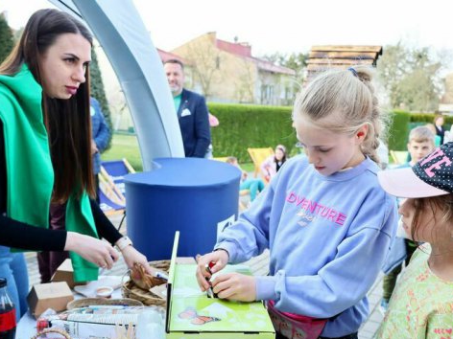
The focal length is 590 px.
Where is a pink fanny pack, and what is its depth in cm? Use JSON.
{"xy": [296, 326], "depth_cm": 150.7}
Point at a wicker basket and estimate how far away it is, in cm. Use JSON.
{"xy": [103, 303], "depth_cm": 182.0}
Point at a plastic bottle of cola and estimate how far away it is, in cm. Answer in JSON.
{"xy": [2, 318], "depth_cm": 155.3}
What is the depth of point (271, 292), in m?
1.362
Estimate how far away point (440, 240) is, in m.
1.342
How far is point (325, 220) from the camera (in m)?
1.455
